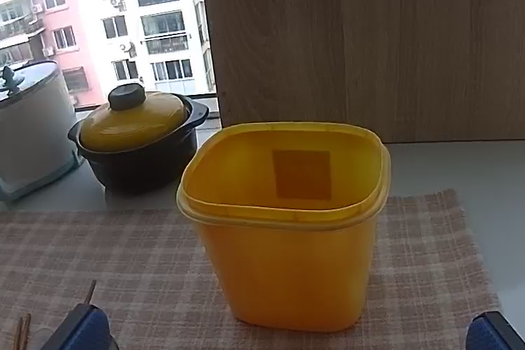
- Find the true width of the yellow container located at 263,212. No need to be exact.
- About 0.13 meters.
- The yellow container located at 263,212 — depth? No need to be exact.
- About 0.27 meters.
